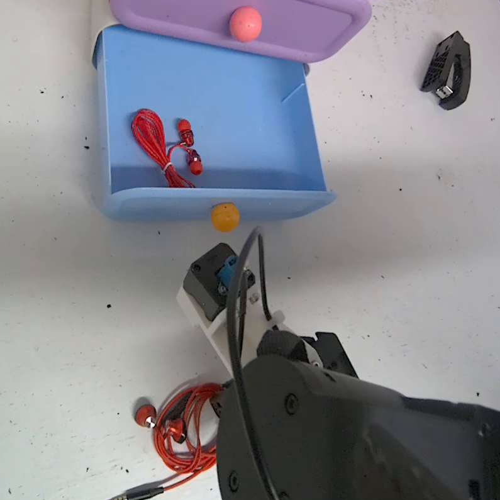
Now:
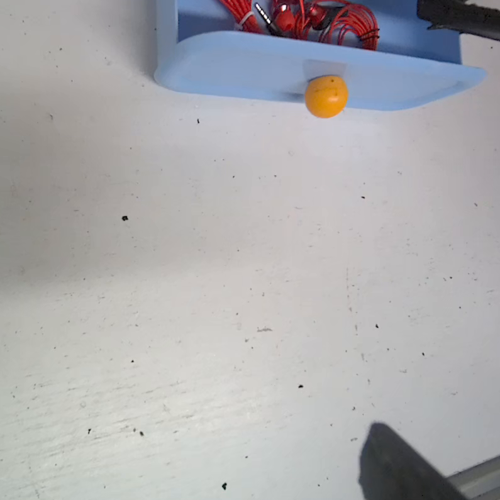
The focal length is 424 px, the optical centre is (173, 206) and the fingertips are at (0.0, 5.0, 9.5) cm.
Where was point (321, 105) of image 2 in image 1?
[221, 223]
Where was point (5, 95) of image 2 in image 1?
[24, 227]
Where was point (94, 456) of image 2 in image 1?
[92, 490]
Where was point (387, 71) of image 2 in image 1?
[266, 199]
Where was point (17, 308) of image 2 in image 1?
[34, 376]
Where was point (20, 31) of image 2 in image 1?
[34, 184]
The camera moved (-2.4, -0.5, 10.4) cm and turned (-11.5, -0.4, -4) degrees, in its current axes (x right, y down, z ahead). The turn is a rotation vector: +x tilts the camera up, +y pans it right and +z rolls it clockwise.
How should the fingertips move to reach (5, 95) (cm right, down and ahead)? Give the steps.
Same point in image 1: (24, 227)
Lens distortion: small, but non-square pixels can throw off triangulation
Depth by eye ≈ 22.2 cm
Right of the camera ≈ -8.8 cm
Down from the camera ≈ -5.4 cm
Offset = (right, down, depth) - fingertips = (-8.8, -5.4, 22.2) - (0.0, 5.0, 9.5) = (-8.8, -10.4, 12.7) cm
If I closed now, would that point be between the fingertips? no
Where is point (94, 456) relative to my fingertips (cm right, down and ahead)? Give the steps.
Same point in image 1: (92, 490)
Lens distortion: small, but non-square pixels can throw off triangulation
Depth by eye ≈ 22.0 cm
Right of the camera ≈ -4.1 cm
Down from the camera ≈ 12.2 cm
Offset = (right, down, depth) - fingertips = (-4.1, 12.2, 22.0) - (0.0, 5.0, 9.5) = (-4.1, 7.2, 12.5) cm
If I closed now, would that point be between the fingertips? no
